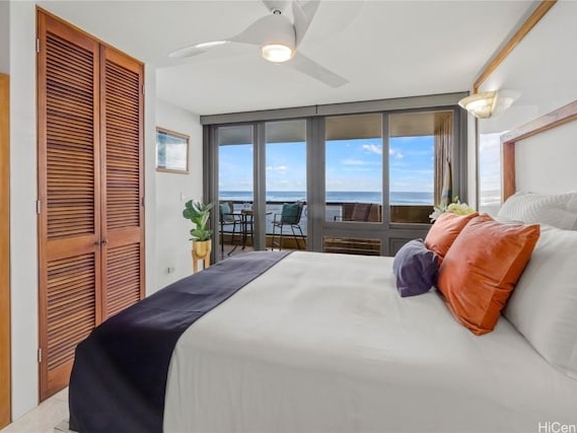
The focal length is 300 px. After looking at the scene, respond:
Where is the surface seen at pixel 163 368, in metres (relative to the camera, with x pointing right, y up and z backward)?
(-0.46, -0.56, -1.14)

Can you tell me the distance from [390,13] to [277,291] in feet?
6.41

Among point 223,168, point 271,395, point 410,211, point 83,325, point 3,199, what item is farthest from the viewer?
point 223,168

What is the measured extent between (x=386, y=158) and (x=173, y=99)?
2.88m

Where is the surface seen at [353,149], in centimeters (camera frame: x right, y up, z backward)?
(91, 94, -423)

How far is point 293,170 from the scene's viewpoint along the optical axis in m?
4.55

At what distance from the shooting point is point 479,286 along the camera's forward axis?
1.15 metres

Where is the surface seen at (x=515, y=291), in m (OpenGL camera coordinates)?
(0.85, -0.28, -1.10)

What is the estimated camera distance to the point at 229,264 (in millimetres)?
2246

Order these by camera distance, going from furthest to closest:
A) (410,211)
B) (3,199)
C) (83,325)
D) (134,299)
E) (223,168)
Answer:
(223,168) > (410,211) > (134,299) > (83,325) > (3,199)

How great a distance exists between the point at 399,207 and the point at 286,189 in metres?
1.66

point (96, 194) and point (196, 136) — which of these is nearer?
point (96, 194)

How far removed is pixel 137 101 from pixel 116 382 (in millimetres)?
2374

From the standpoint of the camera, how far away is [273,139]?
15.3 feet

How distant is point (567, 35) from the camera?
1550mm

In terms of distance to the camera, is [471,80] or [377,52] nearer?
[377,52]

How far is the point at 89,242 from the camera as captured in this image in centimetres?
232

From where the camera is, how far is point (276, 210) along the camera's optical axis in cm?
504

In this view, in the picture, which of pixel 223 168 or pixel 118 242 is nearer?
pixel 118 242

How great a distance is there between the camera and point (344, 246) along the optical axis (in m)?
4.34

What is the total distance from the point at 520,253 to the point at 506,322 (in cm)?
28

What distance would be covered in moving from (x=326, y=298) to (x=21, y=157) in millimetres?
1963

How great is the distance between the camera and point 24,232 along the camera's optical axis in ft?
6.17
